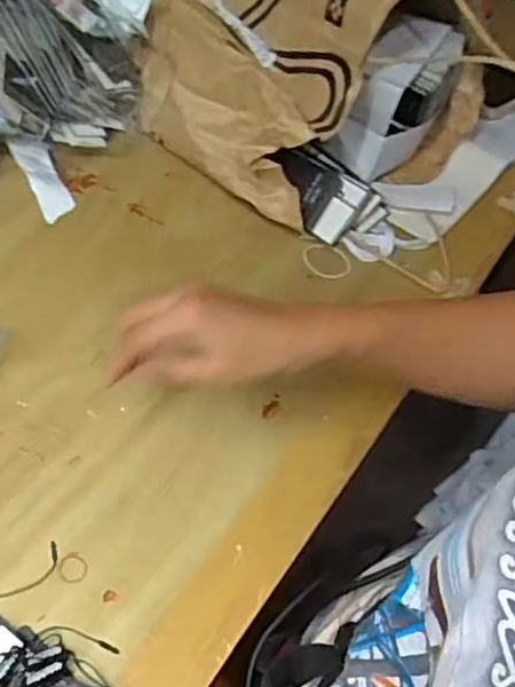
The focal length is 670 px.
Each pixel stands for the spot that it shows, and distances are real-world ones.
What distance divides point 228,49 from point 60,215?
19.4 cm

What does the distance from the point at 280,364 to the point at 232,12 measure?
397mm

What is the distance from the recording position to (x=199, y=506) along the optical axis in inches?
18.31

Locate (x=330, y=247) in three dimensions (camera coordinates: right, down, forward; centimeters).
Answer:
(5.9, -7.8, 61.8)

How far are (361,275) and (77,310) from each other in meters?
0.246

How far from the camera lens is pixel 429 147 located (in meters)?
0.695

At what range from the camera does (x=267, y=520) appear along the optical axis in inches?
18.27

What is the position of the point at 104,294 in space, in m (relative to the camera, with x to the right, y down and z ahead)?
(-0.132, -0.037, 0.565)

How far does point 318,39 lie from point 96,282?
262mm

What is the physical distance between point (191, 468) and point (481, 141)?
453 mm

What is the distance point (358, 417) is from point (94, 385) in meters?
0.203

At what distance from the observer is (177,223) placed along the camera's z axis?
620 millimetres

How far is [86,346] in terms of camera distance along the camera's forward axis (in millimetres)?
528

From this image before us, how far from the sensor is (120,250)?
59.7 cm

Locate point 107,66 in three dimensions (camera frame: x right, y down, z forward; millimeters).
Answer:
(-142, -245, 642)

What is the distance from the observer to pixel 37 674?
35.9 centimetres

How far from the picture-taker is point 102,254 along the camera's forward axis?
59.2cm

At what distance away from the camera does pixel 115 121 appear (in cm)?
66.0
